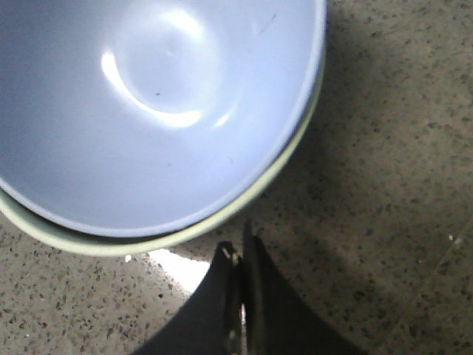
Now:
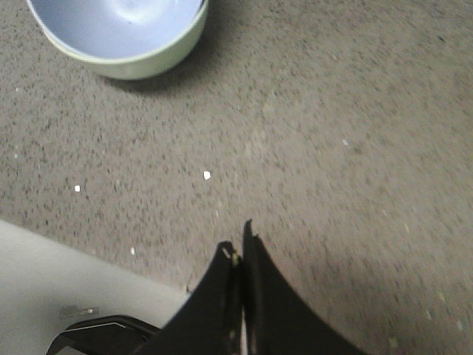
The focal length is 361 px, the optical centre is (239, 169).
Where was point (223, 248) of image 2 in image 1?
on the gripper
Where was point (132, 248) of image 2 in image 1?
out of view
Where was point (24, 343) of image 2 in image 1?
out of view
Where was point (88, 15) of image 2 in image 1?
[78, 72]
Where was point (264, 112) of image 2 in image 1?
out of view
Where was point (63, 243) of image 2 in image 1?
out of view
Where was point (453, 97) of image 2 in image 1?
out of view
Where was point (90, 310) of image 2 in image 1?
out of view
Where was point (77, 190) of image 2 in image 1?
out of view
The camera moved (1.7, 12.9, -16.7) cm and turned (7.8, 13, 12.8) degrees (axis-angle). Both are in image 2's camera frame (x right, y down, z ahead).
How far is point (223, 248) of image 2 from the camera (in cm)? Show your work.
Same point in image 1: it moves with the camera, so can't triangulate
Depth ≈ 10.7 cm
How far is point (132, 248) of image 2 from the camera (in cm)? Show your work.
Same point in image 1: out of view, so can't triangulate
Depth ≈ 26.3 cm
